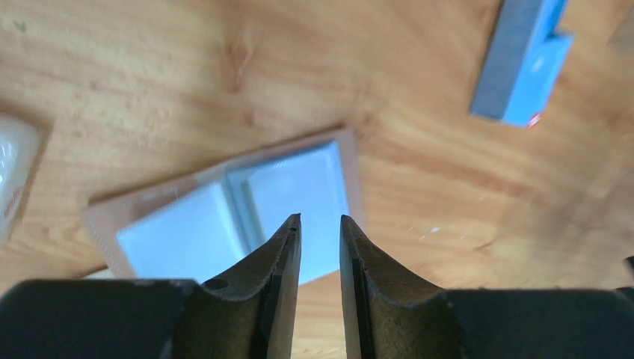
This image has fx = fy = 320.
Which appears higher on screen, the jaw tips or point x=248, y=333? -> In the image, the jaw tips appear higher than point x=248, y=333.
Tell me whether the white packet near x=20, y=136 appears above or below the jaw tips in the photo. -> In the photo, the white packet near x=20, y=136 is above the jaw tips.
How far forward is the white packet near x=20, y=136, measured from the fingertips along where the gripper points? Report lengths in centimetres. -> About 2.4 cm, forward only.
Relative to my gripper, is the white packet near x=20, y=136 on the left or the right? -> Going by the photo, left.
